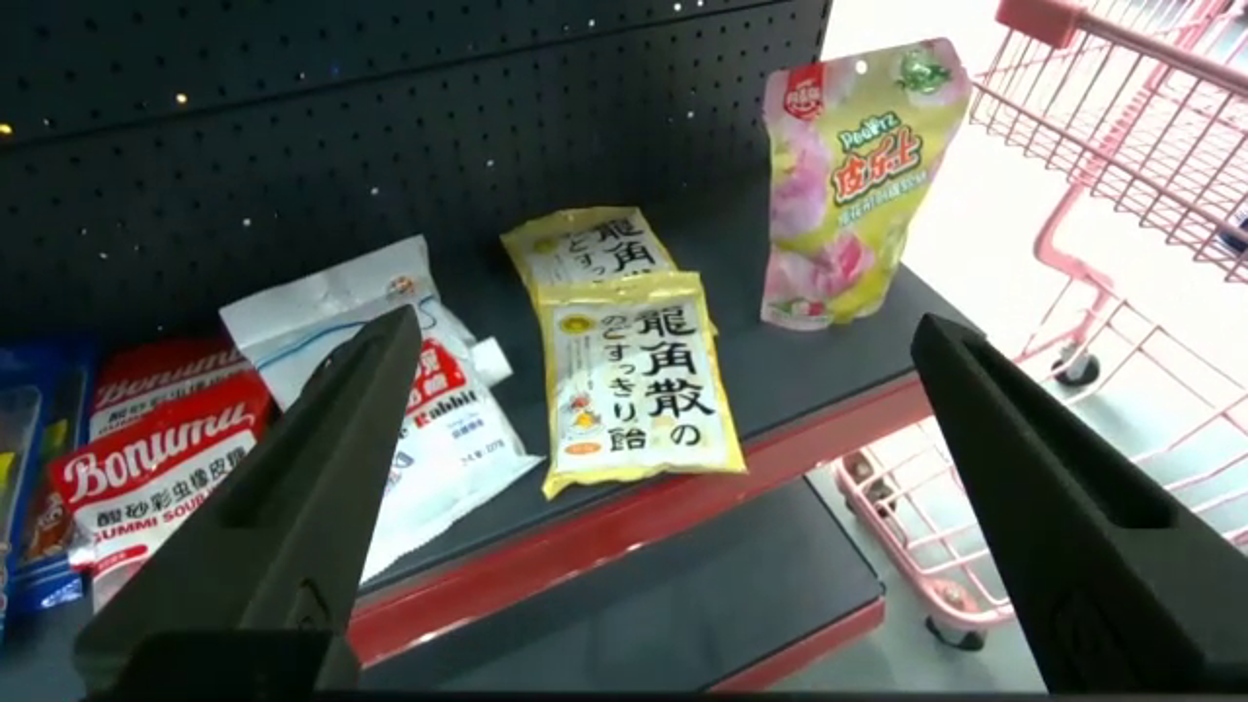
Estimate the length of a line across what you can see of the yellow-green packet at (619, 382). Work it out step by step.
True span ≈ 12.4 cm
Opposite edges: (546, 392), (718, 370)
Span in pixels = √((718 - 546)² + (392 - 370)²) = 173 px
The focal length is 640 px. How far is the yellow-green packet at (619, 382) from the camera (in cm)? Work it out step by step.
Depth = focal length · true span / span in pixels = 640 · 12.4 / 173 = 45.9 cm
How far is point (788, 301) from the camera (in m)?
0.509
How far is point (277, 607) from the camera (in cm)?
7.3
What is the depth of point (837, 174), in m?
0.441
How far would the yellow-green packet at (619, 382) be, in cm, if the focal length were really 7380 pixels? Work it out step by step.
Depth = focal length · true span / span in pixels = 7380 · 12.4 / 173 = 529.0 cm
